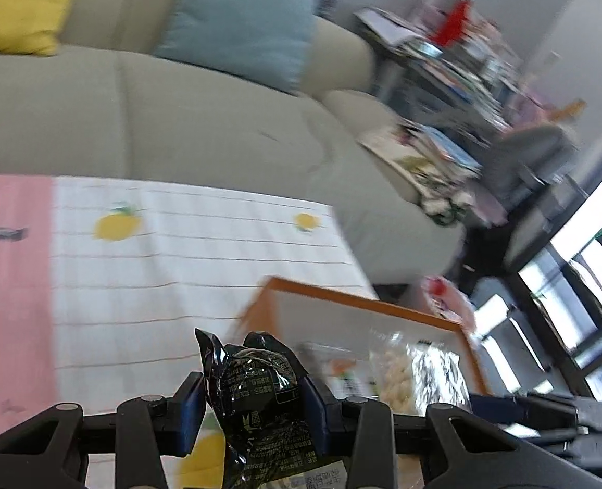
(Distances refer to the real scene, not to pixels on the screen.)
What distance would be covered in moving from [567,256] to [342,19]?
5.813 ft

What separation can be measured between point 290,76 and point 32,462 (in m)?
1.199

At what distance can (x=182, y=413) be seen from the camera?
96 millimetres

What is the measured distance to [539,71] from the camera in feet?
6.203

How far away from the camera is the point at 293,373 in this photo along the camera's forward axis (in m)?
0.142

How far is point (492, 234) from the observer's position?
4.171ft

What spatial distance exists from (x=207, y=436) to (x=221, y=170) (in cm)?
47.2

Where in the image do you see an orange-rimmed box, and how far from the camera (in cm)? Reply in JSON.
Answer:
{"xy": [361, 303], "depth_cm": 40.6}

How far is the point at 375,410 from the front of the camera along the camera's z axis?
0.313 ft

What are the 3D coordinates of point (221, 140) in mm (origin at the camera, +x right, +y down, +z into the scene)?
(-153, -207, 738)

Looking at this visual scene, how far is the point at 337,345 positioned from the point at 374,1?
1.533 meters

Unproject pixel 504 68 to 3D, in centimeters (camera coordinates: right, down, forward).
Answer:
(103.6, -90.6, 161.9)

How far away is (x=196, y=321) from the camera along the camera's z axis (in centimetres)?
41.7

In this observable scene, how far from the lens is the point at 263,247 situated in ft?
1.888

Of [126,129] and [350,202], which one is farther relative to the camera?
[350,202]

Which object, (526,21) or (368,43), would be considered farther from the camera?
(526,21)

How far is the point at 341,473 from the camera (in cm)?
12.8

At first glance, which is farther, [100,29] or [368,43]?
[368,43]

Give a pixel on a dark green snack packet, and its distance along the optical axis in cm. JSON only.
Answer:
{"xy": [256, 402], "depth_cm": 13.3}
